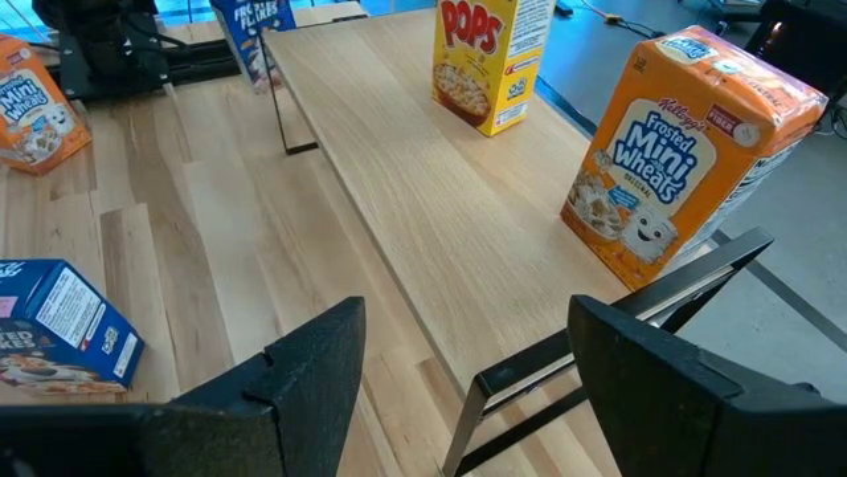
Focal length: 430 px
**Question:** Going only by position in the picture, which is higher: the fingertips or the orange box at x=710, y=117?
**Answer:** The orange box at x=710, y=117 is higher in the picture.

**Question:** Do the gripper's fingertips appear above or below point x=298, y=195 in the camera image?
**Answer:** The gripper's fingertips appear below point x=298, y=195 in the camera image.

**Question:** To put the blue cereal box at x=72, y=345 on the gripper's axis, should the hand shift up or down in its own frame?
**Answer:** In gripper coordinates, pointing straight at the blue cereal box at x=72, y=345 requires the gripper to move down.

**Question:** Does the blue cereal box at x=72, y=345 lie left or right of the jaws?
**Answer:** Easy: left.

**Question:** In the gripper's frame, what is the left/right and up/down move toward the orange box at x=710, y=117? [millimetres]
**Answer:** To center the orange box at x=710, y=117 on the tool axis, the gripper moves 109 millimetres right and 40 millimetres up.

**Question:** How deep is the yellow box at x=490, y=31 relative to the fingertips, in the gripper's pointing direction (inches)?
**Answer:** 8.6 inches ahead.

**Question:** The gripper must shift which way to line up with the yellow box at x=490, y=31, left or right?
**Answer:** For the yellow box at x=490, y=31, it's right.

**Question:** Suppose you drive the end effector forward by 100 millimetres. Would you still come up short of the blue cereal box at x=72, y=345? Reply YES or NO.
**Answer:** YES.

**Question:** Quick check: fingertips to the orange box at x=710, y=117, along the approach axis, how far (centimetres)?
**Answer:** Around 9.3 centimetres forward.

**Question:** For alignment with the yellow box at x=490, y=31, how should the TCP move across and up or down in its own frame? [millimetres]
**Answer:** The in-plane displacement from the gripper axis to the yellow box at x=490, y=31 amounts to 28 millimetres right and 85 millimetres up.

